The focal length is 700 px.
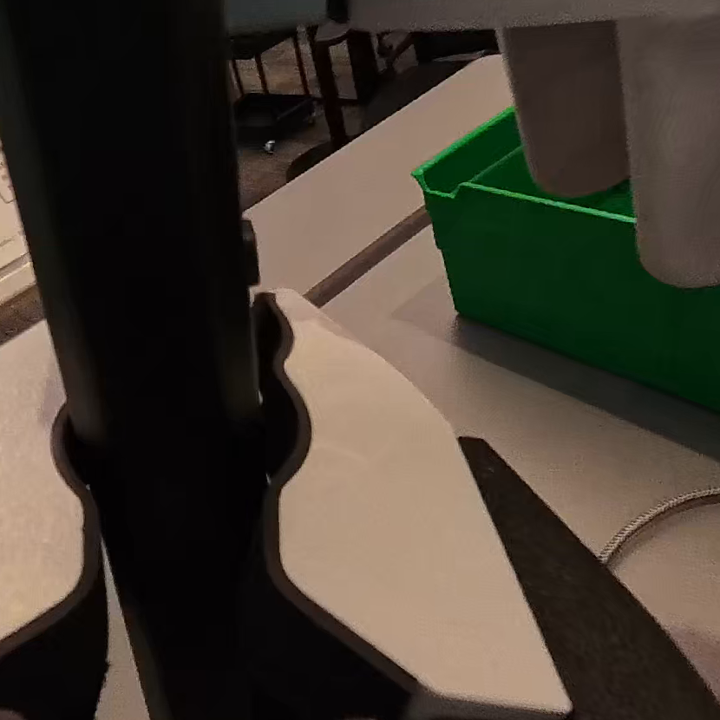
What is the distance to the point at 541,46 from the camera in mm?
128

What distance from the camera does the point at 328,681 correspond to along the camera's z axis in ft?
0.230

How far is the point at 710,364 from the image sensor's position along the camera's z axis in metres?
0.368

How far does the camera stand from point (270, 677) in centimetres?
7.7

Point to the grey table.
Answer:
[706, 648]

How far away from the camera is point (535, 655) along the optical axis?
0.073 metres

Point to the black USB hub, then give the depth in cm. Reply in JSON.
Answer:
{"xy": [101, 134], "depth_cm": 6.2}

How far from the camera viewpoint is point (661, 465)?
368mm

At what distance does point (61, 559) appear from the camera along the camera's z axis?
69mm

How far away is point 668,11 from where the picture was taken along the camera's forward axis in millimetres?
84
